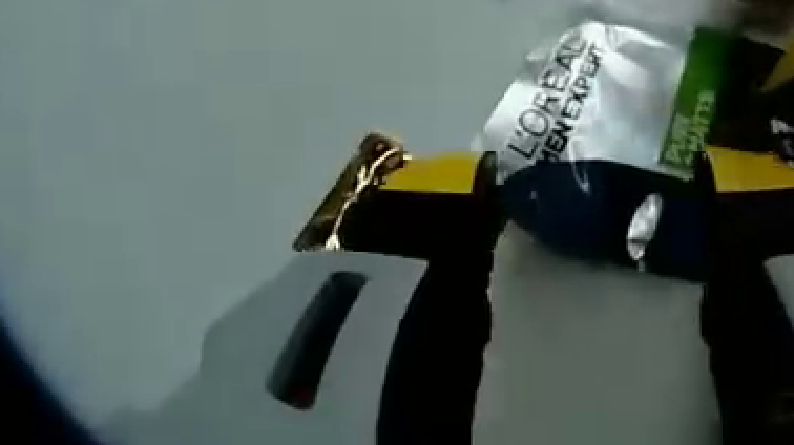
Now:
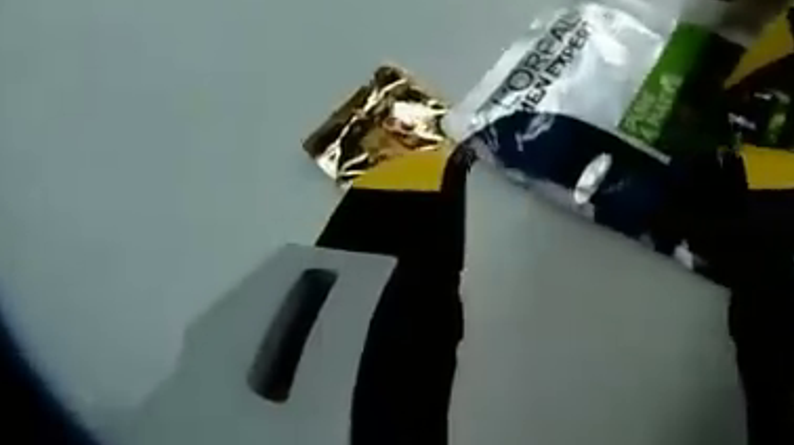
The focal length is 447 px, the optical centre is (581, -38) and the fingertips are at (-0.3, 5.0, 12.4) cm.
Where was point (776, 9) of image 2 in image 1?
out of view
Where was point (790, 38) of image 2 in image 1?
out of view
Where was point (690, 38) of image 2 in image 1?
[713, 46]
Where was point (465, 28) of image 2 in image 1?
[455, 72]
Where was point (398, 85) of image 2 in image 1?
[388, 155]
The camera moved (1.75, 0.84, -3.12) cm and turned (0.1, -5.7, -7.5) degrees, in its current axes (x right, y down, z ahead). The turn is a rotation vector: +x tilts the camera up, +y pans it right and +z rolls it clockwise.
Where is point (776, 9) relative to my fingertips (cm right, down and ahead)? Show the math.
Match in image 1: out of view, so can't triangulate
Depth by eye ≈ 21.2 cm
Right of the camera ≈ 10.0 cm
Down from the camera ≈ 2.4 cm
From the fingertips = (right, down, depth) − fingertips = (10.0, 2.4, 21.2) − (-0.3, 5.0, 12.4) = (10.3, -2.6, 8.8) cm
Between the fingers? no
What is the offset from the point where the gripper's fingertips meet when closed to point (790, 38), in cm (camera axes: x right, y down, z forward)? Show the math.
Match in image 1: out of view, so can't triangulate
Depth by eye ≈ 17.1 cm
Right of the camera ≈ 8.8 cm
Down from the camera ≈ 3.2 cm
From the fingertips = (right, down, depth) − fingertips = (8.8, 3.2, 17.1) − (-0.3, 5.0, 12.4) = (9.1, -1.8, 4.7) cm
Between the fingers? no
